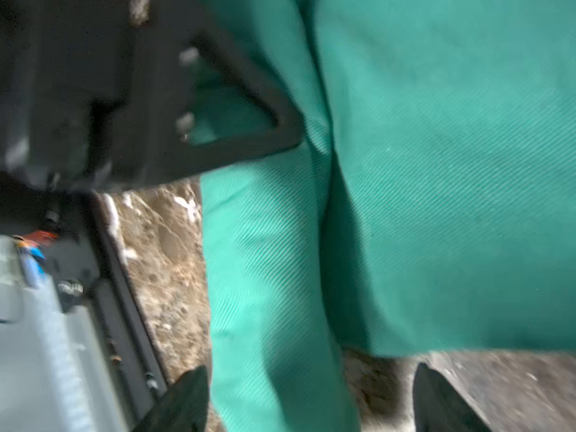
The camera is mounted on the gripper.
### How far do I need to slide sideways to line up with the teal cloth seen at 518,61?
Right 7.3 cm.

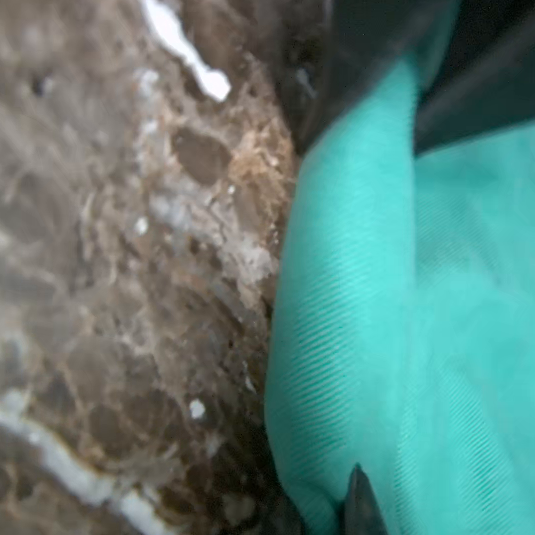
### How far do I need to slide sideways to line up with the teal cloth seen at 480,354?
Right 6.6 cm.

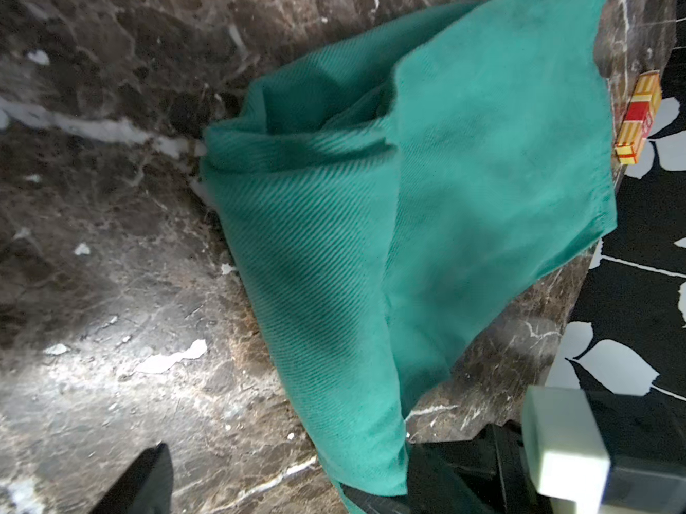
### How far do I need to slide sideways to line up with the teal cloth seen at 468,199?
Right 10.7 cm.

